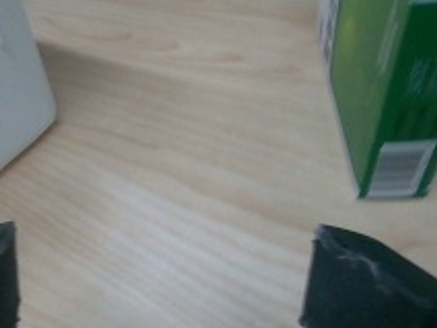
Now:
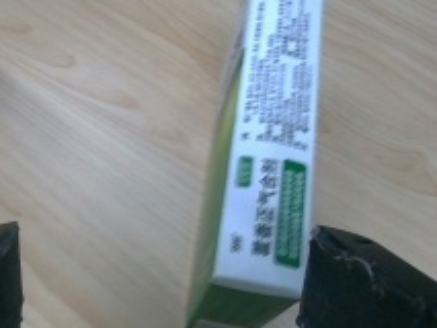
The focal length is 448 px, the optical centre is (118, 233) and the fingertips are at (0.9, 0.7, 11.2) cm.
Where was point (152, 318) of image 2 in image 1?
[319, 197]
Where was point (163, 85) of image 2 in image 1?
[262, 41]
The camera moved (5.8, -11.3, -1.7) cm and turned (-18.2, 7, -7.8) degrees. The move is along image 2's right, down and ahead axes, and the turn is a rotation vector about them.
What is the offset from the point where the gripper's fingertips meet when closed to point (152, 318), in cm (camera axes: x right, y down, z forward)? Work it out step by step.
Same point in image 1: (319, 197)
Lens distortion: small
Corrected for the turn = (319, 197) rotated by (18.2, -7, 7.8) degrees = (280, 76)
Parallax in y = 76 - 318 = -242 px
Pixels from centre = 76 - 233 = -157 px
Depth = (focal length * move down - pixels from centre * move ahead) / parallax = (448 * (-11.3) - (-157) * (-1.7)) / (-242) = (-5062.4 - 266.9) / (-242) = -5329.3 / (-242) = 22.0 cm
Right of the camera = (x - centre x) * depth / focal length = (152 - 118) * 22.0 / 448 = 1.7 cm
Down from the camera = (y - centre y) * depth / focal length = (318 - 233) * 22.0 / 448 = 4.2 cm
From the fingertips = (right, down, depth) - fingertips = (1.7, 4.2, 22.0) - (0.9, 0.7, 11.2) = (0.8, 3.5, 10.8) cm
If I closed now, would that point be between the fingertips? no
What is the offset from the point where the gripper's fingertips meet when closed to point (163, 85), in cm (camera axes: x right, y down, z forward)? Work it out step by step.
Same point in image 1: (262, 41)
Lens distortion: small
Corrected for the turn = (262, 41) rotated by (18.2, -7, 7.8) degrees = (266, -125)
Parallax in y = -125 - 85 = -210 px
Pixels from centre = -125 - 233 = -358 px
Depth = (focal length * move down - pixels from centre * move ahead) / parallax = (448 * (-11.3) - (-358) * (-1.7)) / (-210) = (-5062.4 - 608.6) / (-210) = -5671 / (-210) = 27.0 cm
Right of the camera = (x - centre x) * depth / focal length = (163 - 118) * 27.0 / 448 = 2.7 cm
Down from the camera = (y - centre y) * depth / focal length = (85 - 233) * 27.0 / 448 = -8.9 cm
From the fingertips = (right, down, depth) - fingertips = (2.7, -8.9, 27.0) - (0.9, 0.7, 11.2) = (1.8, -9.6, 15.8) cm
If I closed now, would that point be between the fingertips? no
